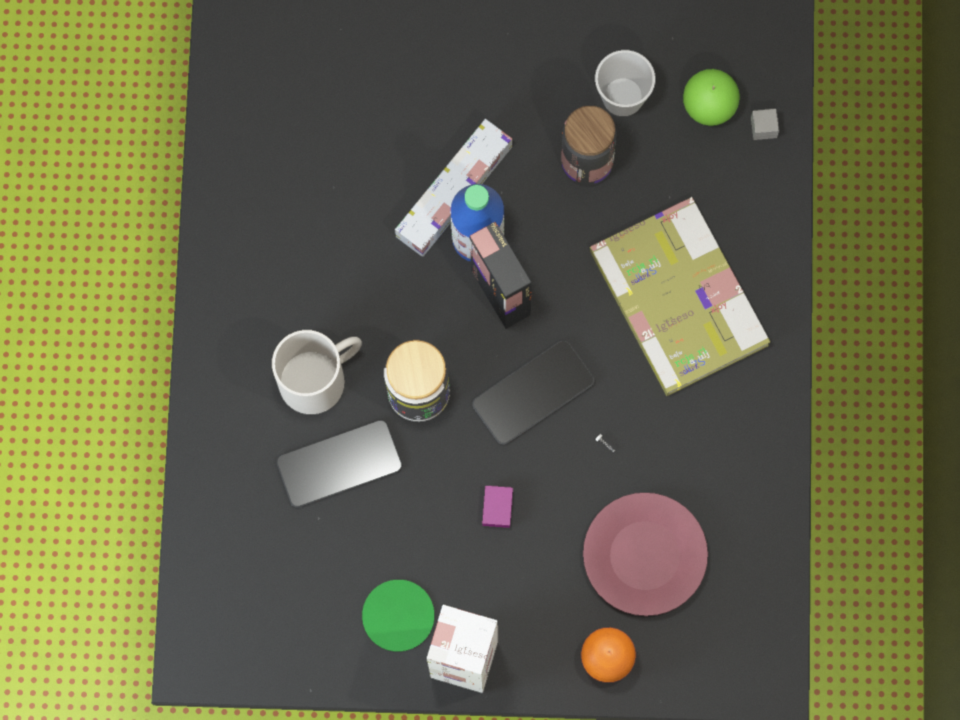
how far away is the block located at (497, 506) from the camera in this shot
3.81 m
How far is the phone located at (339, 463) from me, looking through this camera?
3.84 m
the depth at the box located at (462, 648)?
3.59 m
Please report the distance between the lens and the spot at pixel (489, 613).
3.80 m
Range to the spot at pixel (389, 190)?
3.93 m
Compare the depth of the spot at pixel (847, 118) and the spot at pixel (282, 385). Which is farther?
The spot at pixel (847, 118)
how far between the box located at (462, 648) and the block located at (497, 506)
0.28 m
